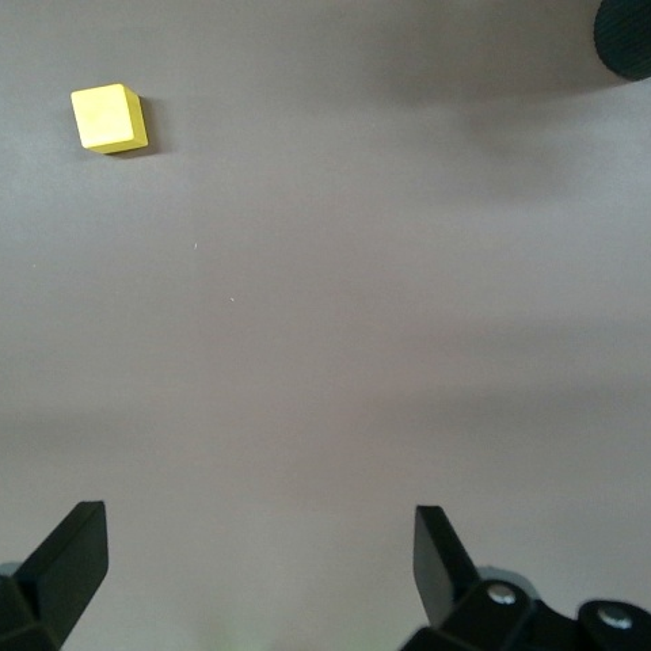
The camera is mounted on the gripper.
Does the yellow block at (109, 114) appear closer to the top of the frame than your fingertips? yes
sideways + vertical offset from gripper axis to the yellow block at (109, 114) 15.9 centimetres to the left; 21.5 centimetres up
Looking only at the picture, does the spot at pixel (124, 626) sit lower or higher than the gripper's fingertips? lower
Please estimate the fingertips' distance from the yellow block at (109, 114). 43.1 centimetres
